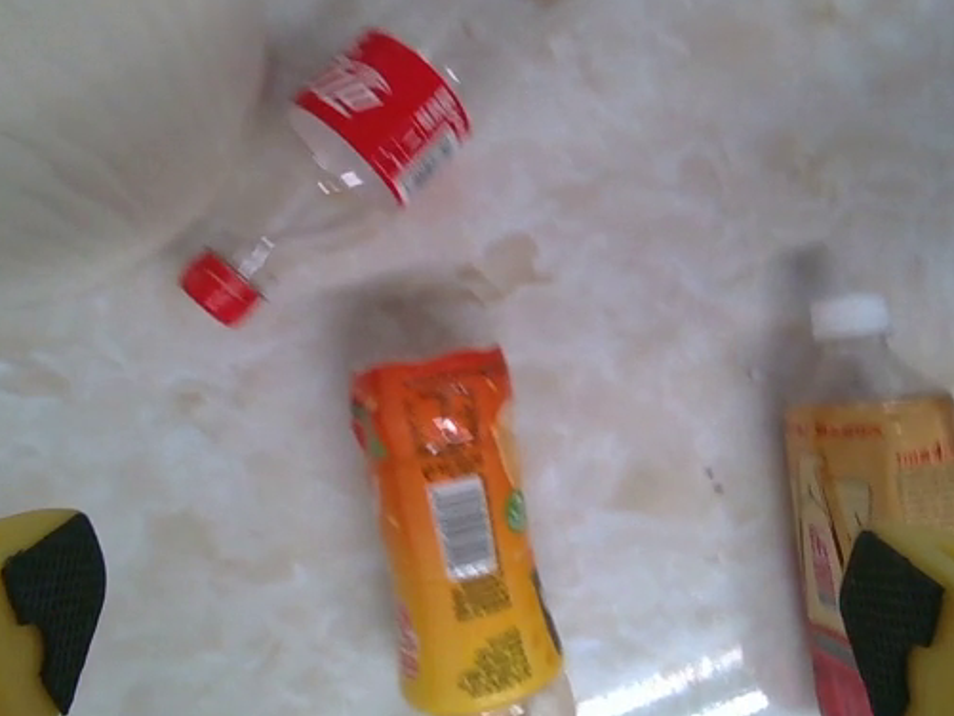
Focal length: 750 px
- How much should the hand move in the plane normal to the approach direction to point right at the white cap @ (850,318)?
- 15.8 centimetres to the right; 7.8 centimetres down
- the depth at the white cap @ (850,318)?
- 30.9 centimetres
